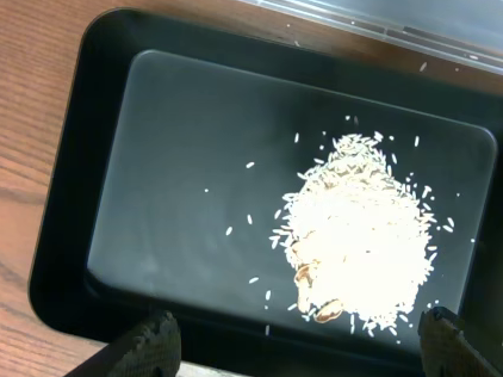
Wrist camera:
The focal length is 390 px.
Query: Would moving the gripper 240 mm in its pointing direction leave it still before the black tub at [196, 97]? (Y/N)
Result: N
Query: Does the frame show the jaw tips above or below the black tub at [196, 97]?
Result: below
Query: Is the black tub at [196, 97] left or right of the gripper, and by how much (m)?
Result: 0.065 m left
